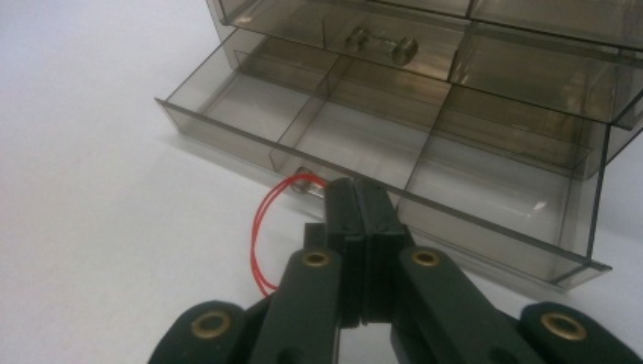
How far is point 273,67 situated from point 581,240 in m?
0.207

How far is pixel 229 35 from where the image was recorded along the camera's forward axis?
0.714 feet

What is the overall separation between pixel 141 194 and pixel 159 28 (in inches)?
7.08

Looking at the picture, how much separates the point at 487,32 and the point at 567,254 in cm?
9.4

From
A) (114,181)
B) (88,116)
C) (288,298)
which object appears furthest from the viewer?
(88,116)

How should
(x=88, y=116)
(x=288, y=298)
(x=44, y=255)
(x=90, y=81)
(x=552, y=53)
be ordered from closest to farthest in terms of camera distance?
(x=288, y=298)
(x=552, y=53)
(x=44, y=255)
(x=88, y=116)
(x=90, y=81)

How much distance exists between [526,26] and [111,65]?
28.8 centimetres

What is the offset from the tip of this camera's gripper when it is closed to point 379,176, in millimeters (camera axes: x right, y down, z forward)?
(24, -12, 72)

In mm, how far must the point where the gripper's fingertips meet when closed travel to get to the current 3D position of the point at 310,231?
25

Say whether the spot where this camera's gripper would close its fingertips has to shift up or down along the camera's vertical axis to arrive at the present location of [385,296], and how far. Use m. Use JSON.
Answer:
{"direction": "down", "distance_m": 0.019}

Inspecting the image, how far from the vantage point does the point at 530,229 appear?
16.1 centimetres

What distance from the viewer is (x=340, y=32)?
0.576 ft

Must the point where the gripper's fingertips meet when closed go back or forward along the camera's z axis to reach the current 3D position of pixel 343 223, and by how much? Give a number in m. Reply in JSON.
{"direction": "back", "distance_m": 0.029}

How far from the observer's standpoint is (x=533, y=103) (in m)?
0.154

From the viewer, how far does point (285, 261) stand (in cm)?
16.2

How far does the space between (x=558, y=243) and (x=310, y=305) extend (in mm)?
150

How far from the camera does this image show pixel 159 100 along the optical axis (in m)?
0.189

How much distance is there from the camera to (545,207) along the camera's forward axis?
167 mm

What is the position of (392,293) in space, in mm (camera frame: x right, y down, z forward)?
(17, 26, 78)

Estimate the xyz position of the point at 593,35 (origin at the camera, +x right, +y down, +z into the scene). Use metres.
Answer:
(0.102, -0.055, 0.122)

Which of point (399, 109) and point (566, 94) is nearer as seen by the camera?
point (566, 94)

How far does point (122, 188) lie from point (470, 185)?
20.0cm

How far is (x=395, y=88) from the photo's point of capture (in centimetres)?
21.1

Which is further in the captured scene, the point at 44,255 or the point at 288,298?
the point at 44,255

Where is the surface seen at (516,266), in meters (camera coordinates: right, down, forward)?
(0.088, 0.037, 0.146)

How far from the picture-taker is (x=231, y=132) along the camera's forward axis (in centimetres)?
17.3

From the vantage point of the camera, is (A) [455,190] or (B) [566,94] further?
(A) [455,190]
